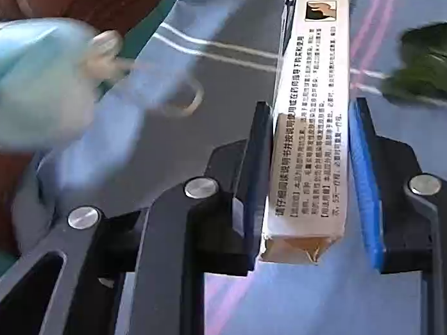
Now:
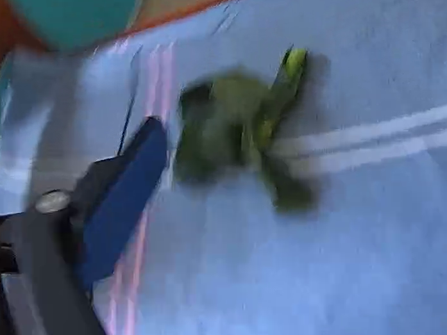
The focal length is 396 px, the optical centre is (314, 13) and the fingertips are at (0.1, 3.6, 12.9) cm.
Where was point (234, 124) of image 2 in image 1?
out of view
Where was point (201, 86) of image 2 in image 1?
[430, 27]
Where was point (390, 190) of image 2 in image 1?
out of view
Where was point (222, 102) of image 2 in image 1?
out of view
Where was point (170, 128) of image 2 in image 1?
[382, 51]
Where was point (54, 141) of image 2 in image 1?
[238, 32]
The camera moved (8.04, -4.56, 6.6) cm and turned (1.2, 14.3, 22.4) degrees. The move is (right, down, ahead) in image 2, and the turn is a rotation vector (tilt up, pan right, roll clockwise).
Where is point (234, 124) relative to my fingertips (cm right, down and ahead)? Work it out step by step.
In image 1: out of view, so can't triangulate
Depth by eye ≈ 20.0 cm
Right of the camera ≈ -4.2 cm
Down from the camera ≈ 5.9 cm
Offset = (right, down, depth) − fingertips = (-4.2, 5.9, 20.0) − (0.1, 3.6, 12.9) = (-4.3, 2.3, 7.1) cm
Between the fingers? no
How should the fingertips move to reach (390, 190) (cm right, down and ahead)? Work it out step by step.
In image 1: out of view, so can't triangulate
Depth by eye ≈ 16.6 cm
Right of the camera ≈ 3.5 cm
Down from the camera ≈ 8.1 cm
Offset = (right, down, depth) − fingertips = (3.5, 8.1, 16.6) − (0.1, 3.6, 12.9) = (3.4, 4.5, 3.7) cm
Between the fingers? no
